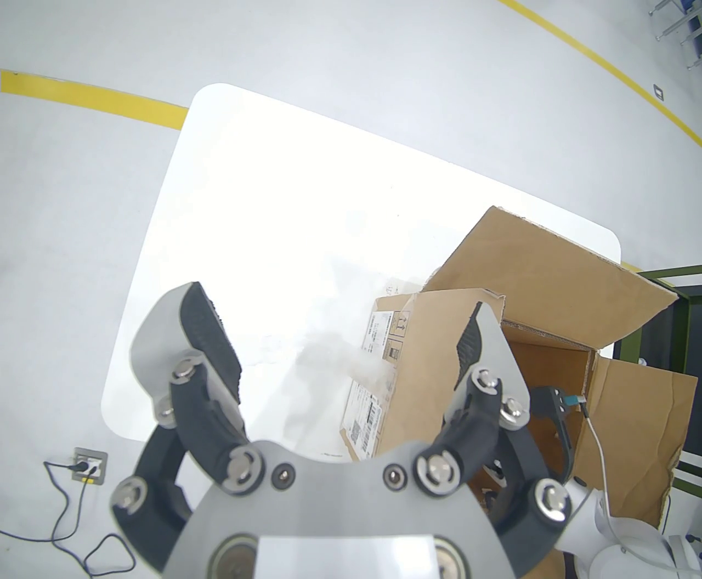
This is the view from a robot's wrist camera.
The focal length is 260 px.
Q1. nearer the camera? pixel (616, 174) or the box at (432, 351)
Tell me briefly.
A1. Should be the box at (432, 351).

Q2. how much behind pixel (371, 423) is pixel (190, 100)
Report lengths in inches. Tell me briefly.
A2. Around 26.6 inches, I think.

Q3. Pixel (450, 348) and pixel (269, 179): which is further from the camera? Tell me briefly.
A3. pixel (269, 179)

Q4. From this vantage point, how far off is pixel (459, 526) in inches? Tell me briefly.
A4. Approximately 2.0 inches.

